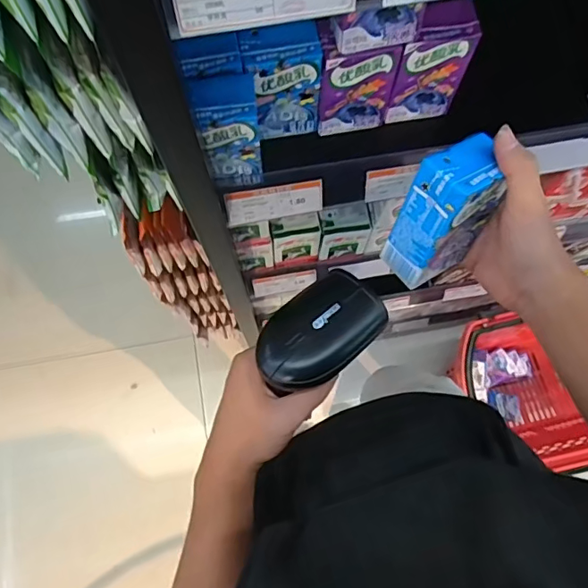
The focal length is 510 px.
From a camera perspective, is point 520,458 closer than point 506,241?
No

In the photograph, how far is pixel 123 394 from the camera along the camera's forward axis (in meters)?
1.406

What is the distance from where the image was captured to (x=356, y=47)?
40.5cm

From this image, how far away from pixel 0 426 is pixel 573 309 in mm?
1632

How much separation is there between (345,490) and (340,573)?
0.352 ft

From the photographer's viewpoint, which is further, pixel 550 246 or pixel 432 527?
pixel 550 246

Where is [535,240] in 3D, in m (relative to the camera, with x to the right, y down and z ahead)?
(0.165, -0.036, 0.348)

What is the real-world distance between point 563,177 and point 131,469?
1266 mm

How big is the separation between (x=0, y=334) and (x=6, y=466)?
39.5 cm

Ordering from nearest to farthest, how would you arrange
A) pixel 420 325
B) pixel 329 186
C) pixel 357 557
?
pixel 357 557, pixel 329 186, pixel 420 325

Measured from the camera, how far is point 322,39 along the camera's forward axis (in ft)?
1.355

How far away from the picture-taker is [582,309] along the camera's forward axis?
34.9 cm

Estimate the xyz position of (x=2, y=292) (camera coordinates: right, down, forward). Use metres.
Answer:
(-0.869, -0.004, 1.525)

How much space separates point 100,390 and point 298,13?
51.55 inches

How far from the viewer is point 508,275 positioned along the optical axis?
1.233 feet

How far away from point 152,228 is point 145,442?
40.29 inches

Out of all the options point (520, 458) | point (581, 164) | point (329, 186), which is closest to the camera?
point (520, 458)

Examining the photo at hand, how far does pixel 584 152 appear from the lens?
0.535m

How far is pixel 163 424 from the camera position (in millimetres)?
1402

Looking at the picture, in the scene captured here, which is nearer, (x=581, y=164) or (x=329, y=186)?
(x=329, y=186)

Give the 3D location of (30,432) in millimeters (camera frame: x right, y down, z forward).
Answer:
(-804, 424, 1563)

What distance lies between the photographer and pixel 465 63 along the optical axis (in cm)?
44.6

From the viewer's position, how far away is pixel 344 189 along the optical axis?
0.500 m
